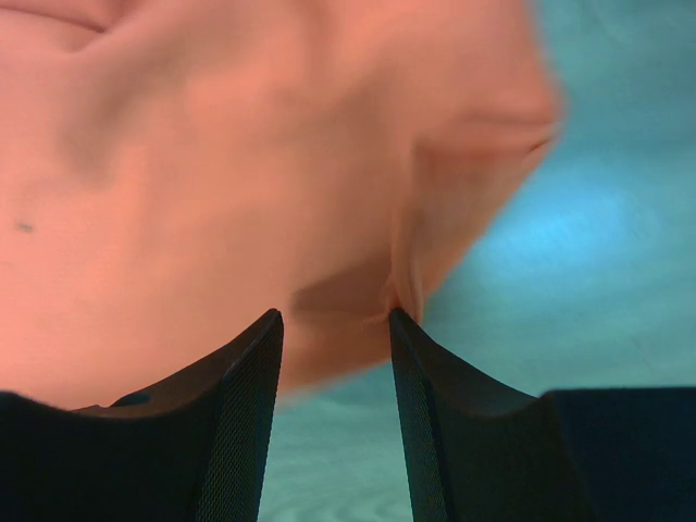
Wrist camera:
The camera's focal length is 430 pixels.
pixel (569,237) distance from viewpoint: 5 in.
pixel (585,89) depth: 5 in.
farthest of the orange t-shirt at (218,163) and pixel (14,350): Pixel (14,350).
